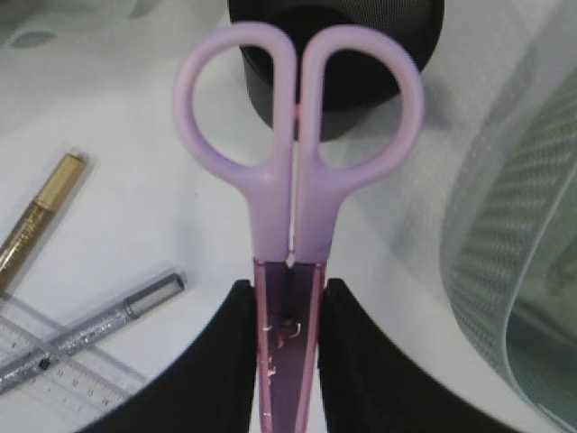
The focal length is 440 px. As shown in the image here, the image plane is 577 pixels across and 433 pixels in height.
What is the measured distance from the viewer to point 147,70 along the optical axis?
266 mm

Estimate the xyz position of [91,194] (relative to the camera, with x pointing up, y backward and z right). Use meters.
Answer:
(0.003, -0.265, -0.118)

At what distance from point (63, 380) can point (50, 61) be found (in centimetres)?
18.8

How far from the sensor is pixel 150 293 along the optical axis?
0.838ft

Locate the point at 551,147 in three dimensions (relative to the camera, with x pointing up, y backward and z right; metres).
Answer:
(0.024, -0.209, 0.122)

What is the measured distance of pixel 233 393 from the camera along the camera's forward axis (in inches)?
3.01

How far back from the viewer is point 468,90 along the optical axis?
0.28 meters

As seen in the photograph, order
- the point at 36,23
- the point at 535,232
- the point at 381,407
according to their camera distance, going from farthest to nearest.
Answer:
the point at 36,23 → the point at 535,232 → the point at 381,407

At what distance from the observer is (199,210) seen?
268 mm

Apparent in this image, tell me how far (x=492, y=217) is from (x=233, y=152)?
150mm

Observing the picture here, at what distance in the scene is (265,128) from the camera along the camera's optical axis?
0.27m

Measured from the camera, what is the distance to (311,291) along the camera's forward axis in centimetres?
11.0

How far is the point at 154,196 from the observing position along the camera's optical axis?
267mm

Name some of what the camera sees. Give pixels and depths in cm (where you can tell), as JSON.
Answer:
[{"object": "basket", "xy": [514, 271], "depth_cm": 18.8}, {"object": "black mesh pen holder", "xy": [360, 57]}]

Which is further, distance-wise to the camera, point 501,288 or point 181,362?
point 501,288

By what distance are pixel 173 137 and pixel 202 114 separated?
0.073 ft

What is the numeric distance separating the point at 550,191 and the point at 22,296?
0.28 m

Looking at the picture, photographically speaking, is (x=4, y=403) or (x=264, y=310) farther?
(x=4, y=403)
